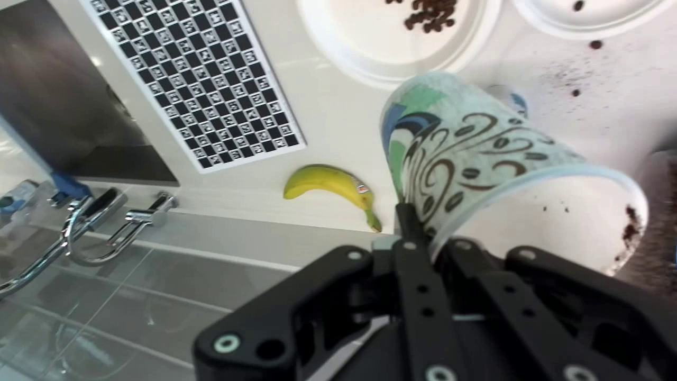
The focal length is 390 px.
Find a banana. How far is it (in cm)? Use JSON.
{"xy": [327, 182], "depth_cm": 61.5}
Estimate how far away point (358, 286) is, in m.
0.119
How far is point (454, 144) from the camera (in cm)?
14.5
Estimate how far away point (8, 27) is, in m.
0.756
